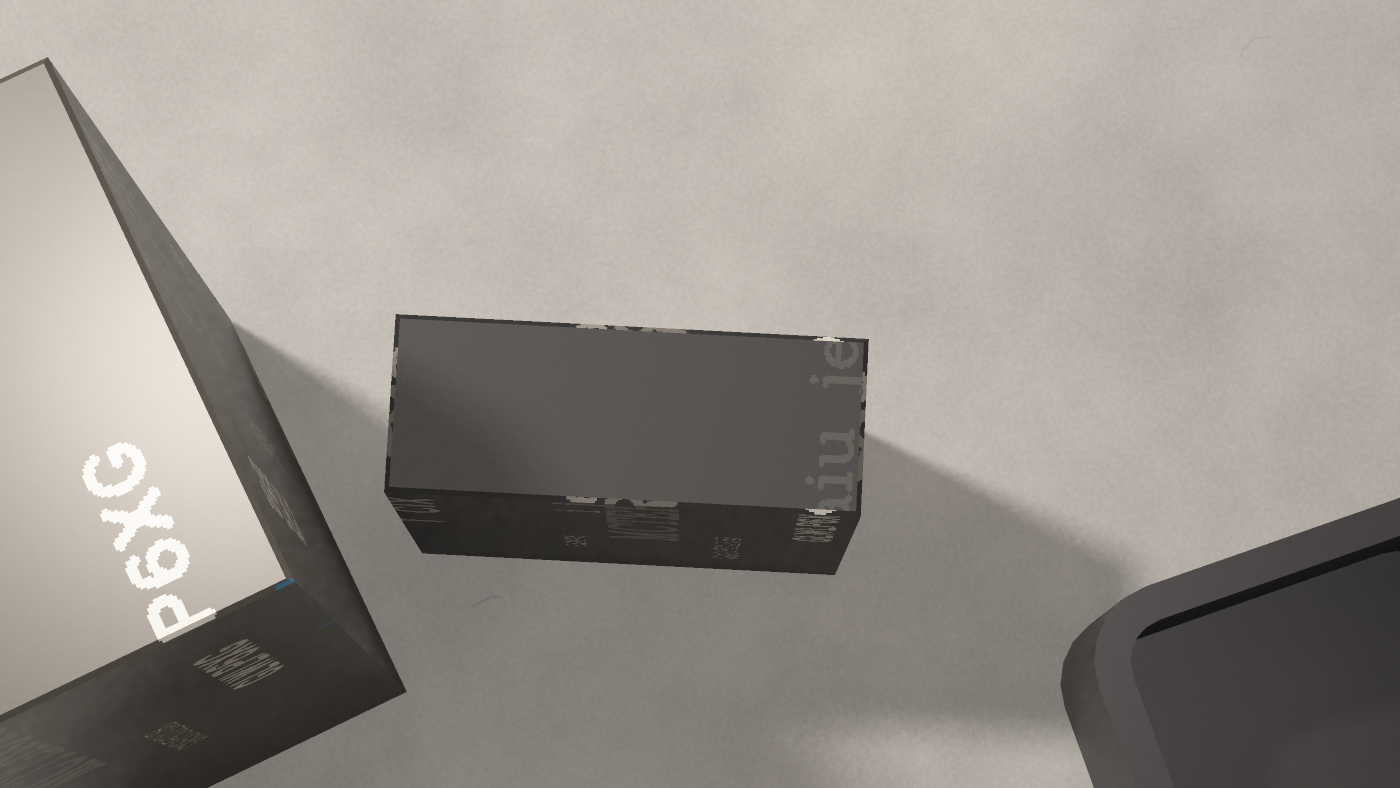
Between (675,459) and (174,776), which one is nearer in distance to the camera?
(675,459)

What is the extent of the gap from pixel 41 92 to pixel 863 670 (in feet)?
0.796

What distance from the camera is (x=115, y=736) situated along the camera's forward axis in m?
0.535

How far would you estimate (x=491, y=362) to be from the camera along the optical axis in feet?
1.925

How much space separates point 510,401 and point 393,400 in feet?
0.060

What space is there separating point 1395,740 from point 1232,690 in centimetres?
3.0

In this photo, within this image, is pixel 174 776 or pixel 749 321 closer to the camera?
pixel 174 776

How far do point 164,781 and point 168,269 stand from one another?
0.124 meters

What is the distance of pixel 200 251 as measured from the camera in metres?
0.683

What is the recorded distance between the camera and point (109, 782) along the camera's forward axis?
0.587m

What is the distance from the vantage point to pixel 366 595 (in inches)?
26.55

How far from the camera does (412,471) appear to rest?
22.99 inches

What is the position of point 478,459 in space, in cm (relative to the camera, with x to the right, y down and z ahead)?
(-3.5, 1.0, 58.4)

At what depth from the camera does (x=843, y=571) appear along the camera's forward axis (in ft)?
2.217

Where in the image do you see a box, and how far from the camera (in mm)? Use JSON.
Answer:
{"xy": [626, 443], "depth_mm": 585}

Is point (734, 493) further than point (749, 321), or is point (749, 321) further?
point (749, 321)

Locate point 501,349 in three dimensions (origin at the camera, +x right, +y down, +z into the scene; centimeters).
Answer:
(-3.1, -0.7, 58.7)

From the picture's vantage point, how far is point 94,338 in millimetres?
474
